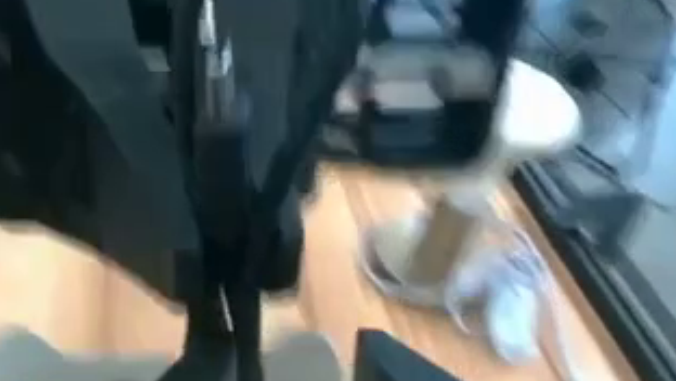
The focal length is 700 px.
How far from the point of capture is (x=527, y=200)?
696 millimetres

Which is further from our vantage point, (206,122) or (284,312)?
(284,312)

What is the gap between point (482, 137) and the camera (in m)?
0.19

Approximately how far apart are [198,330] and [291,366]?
32.2 cm

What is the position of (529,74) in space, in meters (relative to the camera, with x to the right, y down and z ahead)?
(0.126, -0.077, 0.506)

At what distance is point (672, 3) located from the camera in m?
4.03

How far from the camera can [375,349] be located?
3.86 inches

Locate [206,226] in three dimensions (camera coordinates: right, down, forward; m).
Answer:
(-0.018, 0.005, 0.096)

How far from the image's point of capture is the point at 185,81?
0.368 feet

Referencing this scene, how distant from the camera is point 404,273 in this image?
56.4 centimetres

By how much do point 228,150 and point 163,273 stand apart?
0.065 ft

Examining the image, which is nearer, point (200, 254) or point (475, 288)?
point (200, 254)

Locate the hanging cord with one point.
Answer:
(241, 356)

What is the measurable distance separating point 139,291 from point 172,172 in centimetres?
42.1

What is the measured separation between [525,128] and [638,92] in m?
2.20

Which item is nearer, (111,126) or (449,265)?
(111,126)

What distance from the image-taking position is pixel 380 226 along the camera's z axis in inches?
23.88

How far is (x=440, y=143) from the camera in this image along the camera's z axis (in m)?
0.20
